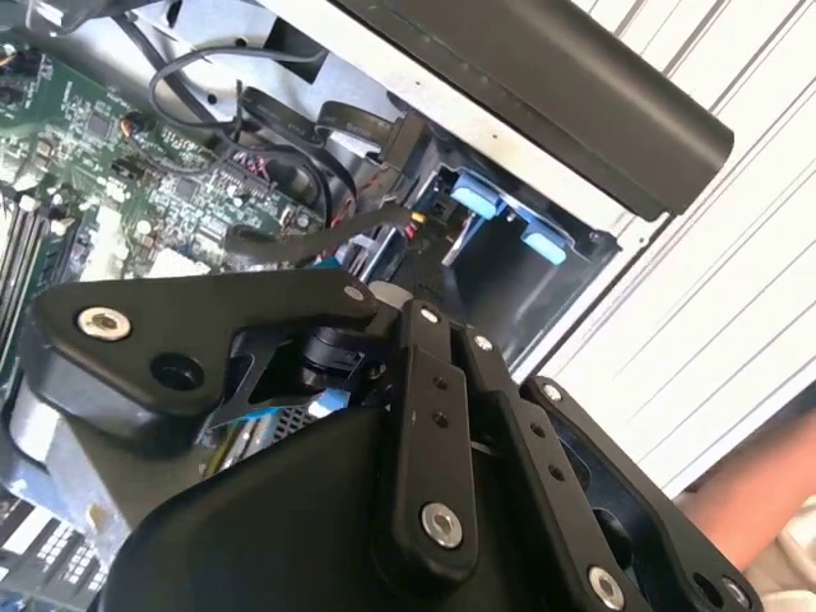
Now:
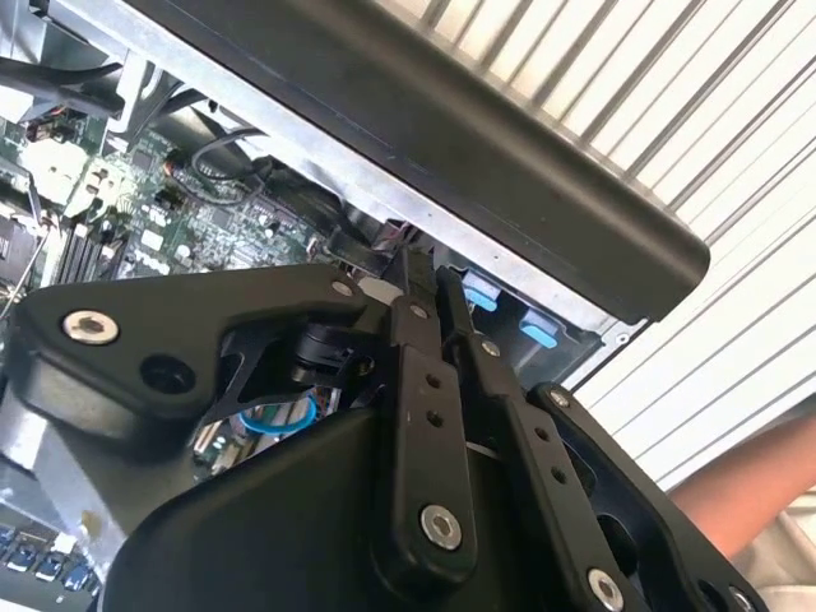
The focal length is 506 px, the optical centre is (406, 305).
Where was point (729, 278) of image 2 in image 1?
[726, 248]
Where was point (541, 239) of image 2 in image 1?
[546, 111]
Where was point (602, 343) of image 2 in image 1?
[618, 248]
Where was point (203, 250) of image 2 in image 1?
[166, 228]
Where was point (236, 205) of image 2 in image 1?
[202, 175]
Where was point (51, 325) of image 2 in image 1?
on the gripper
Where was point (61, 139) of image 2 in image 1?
[7, 101]
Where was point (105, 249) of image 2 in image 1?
[54, 224]
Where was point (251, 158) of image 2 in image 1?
[219, 122]
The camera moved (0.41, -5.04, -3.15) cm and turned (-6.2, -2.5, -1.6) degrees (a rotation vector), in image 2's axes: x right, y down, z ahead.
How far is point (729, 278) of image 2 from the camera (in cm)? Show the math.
In image 1: (726, 248)
Lens distortion: small
Without the rotation = (726, 248) rotated by (6.2, 2.5, 1.6) degrees = (766, 199)
Shift in y = 199 − 278 = -79 px
Pixels from centre = 199 − 305 = -106 px
Depth = (focal length × move down − pixels from centre × move ahead) ÷ shift = (506 × (-5.04) − (-106) × (-3.15)) ÷ (-79) = (-2550.24 − 333.9) ÷ (-79) = -2884.14 ÷ (-79) = 36.5 cm
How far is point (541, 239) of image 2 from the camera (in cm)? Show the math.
In image 1: (546, 111)
Lens distortion: small
Without the rotation = (546, 111) rotated by (6.2, 2.5, 1.6) degrees = (584, 47)
Shift in y = 47 − 239 = -192 px
Pixels from centre = 47 − 305 = -258 px
Depth = (focal length × move down − pixels from centre × move ahead) ÷ shift = (506 × (-5.04) − (-258) × (-3.15)) ÷ (-192) = (-2550.24 − 812.7) ÷ (-192) = -3362.94 ÷ (-192) = 17.5 cm
